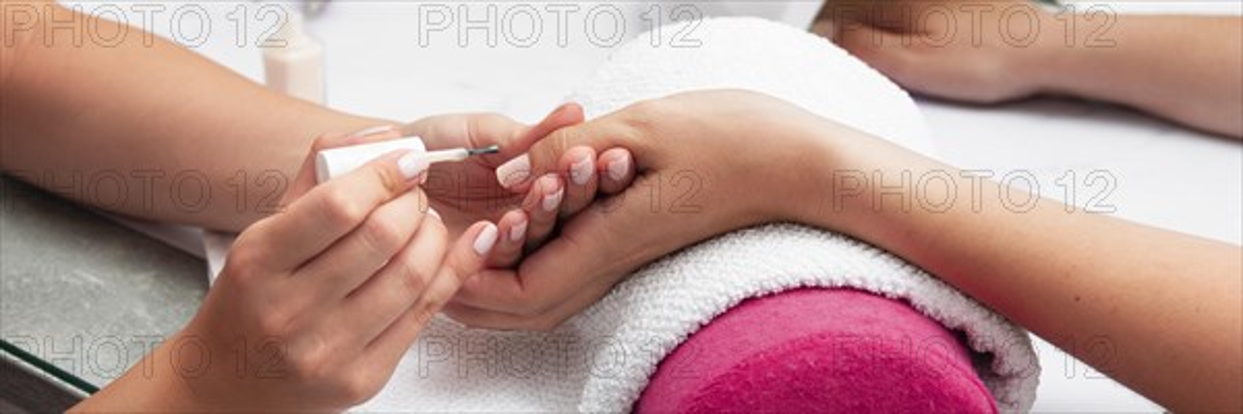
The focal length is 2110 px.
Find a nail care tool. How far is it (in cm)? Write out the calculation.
Pixel: (378, 150)
Endpoints: (315, 162), (498, 145)
Size in the image = √((498 − 315)² + (162 − 145)²) = 184 px
Actual size ≈ 7.0 cm
Depth = focal length × actual size ÷ size in the image = 2110 × 7.0 ÷ 184 = 80.3 cm
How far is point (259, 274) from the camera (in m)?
0.758
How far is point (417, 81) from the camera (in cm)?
113.5
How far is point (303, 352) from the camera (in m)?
0.773
